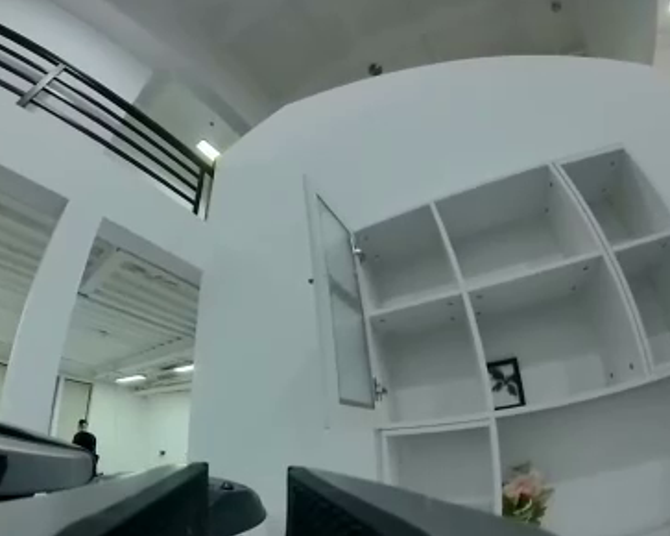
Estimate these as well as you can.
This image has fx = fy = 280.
### Tell me whether the spot at pixel column 100, row 302 is closer to the camera than the spot at pixel column 39, row 148.
no

### The glazed door is it farther from camera than the spot at pixel column 216, row 464?
no

### depth from camera for the spot at pixel column 17, row 292
Measure in inches.
67.5 inches

